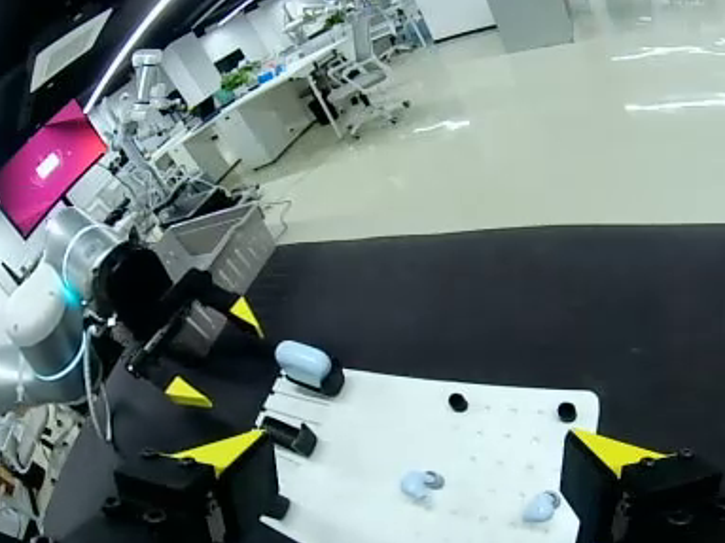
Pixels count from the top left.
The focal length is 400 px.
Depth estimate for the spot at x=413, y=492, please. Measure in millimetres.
About 242 mm
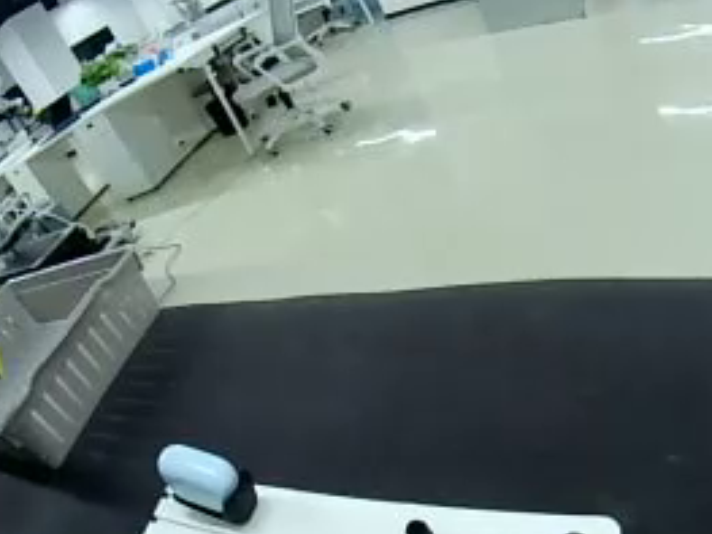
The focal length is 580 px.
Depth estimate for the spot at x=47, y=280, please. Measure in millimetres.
About 676 mm
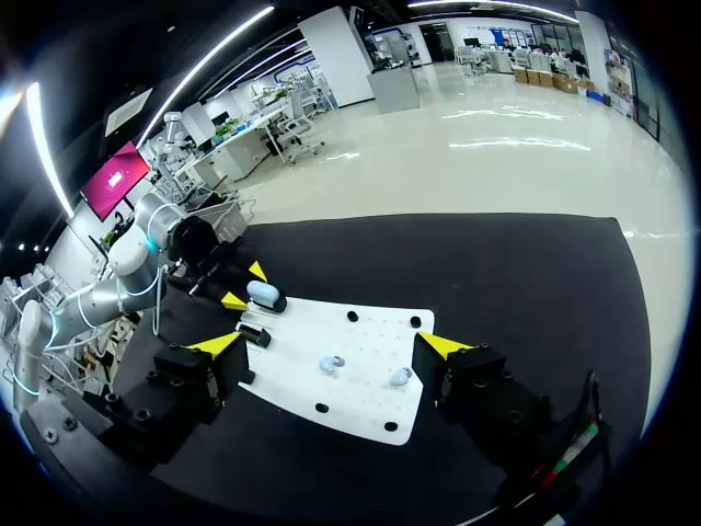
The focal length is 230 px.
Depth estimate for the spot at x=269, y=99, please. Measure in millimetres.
About 3997 mm
